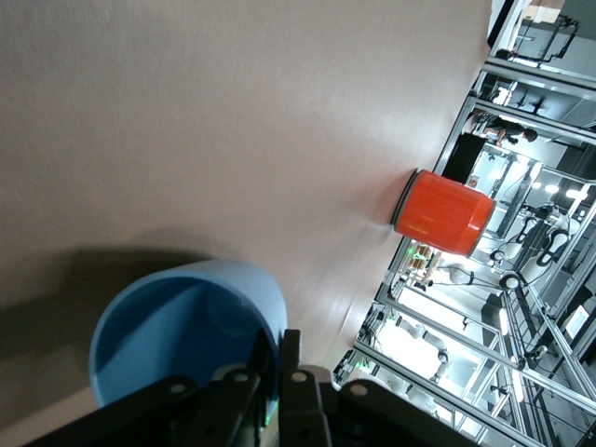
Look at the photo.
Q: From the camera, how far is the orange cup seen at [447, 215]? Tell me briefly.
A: Somewhere near 92.4 centimeters.
